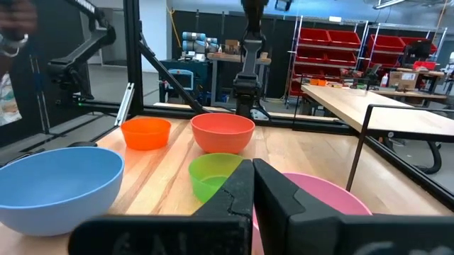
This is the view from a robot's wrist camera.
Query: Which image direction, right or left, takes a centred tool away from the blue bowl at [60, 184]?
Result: right
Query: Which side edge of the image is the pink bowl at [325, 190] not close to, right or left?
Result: left
